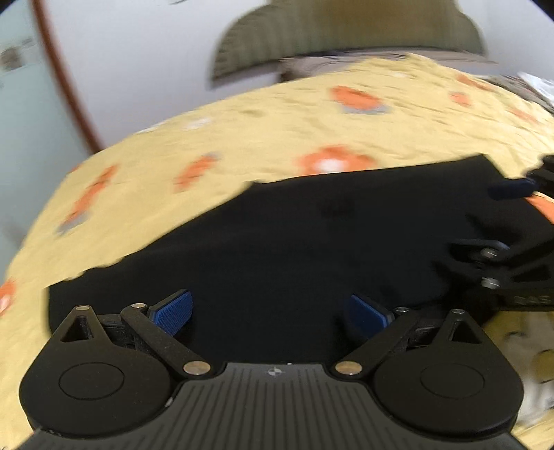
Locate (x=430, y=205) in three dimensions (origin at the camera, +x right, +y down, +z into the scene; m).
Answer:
(0.134, -0.018, 0.198)

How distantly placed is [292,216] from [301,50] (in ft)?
4.175

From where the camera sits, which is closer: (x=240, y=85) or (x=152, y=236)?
(x=152, y=236)

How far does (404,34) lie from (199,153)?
61.22 inches

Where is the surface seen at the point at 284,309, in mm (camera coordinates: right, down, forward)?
(5, 55, 165)

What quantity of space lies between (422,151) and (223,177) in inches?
10.54

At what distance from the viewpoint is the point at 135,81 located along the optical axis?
1.040 m

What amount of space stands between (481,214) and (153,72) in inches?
55.44

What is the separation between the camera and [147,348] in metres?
0.068

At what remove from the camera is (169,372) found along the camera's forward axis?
59mm

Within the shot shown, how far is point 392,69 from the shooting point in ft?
2.071

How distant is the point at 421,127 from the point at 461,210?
0.223 metres

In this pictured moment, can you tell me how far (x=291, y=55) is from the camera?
44.48 inches

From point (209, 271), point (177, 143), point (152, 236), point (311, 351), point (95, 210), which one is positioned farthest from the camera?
point (177, 143)

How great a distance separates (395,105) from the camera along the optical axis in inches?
16.30

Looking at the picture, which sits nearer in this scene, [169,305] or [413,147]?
[169,305]

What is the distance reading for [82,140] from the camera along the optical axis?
1.059 meters

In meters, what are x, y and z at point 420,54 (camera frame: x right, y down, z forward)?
(0.816, -0.976, 1.063)

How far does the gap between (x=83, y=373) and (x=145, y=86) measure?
1.424 m

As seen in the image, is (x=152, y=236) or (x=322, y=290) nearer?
(x=322, y=290)

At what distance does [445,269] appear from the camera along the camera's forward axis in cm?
15.2

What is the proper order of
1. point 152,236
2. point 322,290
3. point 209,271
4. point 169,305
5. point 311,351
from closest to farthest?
1. point 169,305
2. point 311,351
3. point 322,290
4. point 209,271
5. point 152,236

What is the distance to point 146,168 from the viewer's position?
0.422 meters
